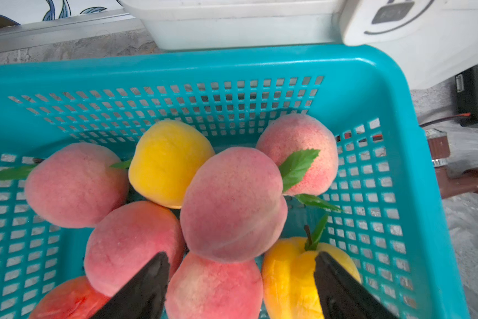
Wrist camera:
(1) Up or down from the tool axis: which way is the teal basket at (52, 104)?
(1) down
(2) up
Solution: (2) up
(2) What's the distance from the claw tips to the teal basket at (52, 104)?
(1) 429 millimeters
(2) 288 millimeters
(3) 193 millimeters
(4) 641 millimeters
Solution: (3) 193 millimeters
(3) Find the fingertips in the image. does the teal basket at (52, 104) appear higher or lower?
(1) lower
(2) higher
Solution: (2) higher
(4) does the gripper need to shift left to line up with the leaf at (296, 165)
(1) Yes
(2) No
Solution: (2) No
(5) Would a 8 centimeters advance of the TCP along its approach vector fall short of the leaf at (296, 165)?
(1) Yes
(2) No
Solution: (2) No
